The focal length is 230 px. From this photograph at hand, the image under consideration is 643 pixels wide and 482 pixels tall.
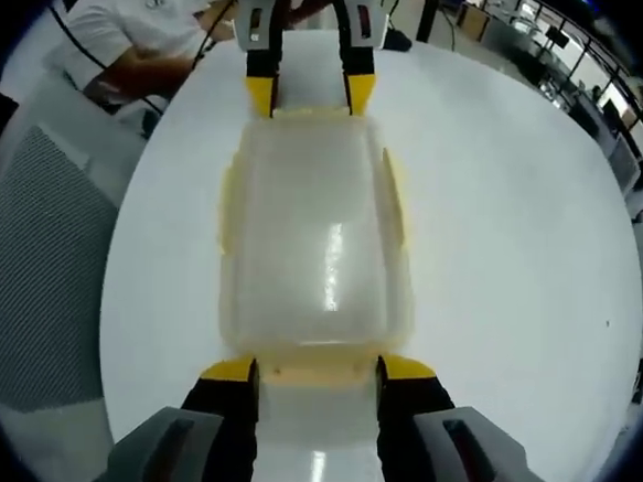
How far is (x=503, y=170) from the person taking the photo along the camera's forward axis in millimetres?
175

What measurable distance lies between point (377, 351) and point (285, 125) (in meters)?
0.18

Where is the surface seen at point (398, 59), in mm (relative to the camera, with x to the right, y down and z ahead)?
(109, -254, 239)

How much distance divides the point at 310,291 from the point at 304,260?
0.02 meters

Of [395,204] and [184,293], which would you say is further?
[395,204]

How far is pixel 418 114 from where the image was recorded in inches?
7.58

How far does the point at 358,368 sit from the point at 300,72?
28.3cm

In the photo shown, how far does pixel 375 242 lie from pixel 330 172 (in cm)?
5.9

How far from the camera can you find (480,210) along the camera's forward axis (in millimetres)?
157

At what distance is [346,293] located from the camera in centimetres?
13.4

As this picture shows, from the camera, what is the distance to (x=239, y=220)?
0.467ft

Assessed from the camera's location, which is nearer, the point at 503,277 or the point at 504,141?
the point at 503,277

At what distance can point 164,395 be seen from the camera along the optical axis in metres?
0.11

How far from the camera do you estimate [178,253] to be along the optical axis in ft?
0.47

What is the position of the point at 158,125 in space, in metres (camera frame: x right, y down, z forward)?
(-0.181, -0.132, 0.190)

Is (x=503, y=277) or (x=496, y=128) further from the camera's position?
(x=496, y=128)

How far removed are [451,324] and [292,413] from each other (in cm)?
11.3

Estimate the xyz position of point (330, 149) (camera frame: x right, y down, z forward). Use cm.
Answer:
(0.7, -7.0, 17.0)

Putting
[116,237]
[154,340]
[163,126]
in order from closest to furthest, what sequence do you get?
[154,340]
[116,237]
[163,126]

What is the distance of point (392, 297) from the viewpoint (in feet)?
0.44

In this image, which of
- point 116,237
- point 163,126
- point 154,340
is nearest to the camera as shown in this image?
point 154,340

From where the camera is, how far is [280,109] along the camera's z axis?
0.19 metres

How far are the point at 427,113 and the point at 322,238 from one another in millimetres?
175
